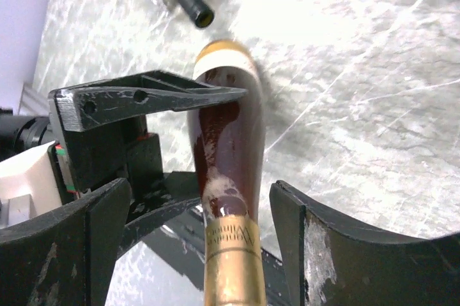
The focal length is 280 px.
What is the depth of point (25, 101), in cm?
68.7
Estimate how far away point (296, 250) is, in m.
0.104
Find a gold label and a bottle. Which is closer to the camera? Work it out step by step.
Gold label: pixel (234, 287), depth ≈ 13.6 cm
Bottle: pixel (225, 124), depth ≈ 19.3 cm
Depths: 13.6 < 19.3
Closer to the camera: gold label
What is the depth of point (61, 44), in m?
0.603
